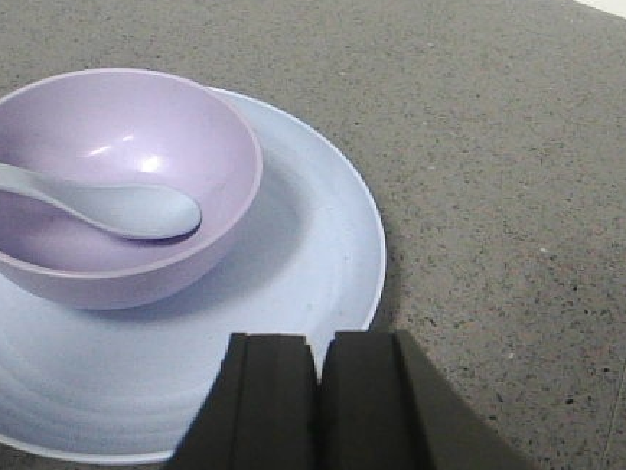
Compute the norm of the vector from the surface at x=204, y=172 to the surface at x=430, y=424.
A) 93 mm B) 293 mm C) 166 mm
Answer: B) 293 mm
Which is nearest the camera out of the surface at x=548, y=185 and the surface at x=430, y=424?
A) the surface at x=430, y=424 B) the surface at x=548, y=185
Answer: A) the surface at x=430, y=424
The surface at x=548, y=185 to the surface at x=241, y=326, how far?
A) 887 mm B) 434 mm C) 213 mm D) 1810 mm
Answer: C) 213 mm
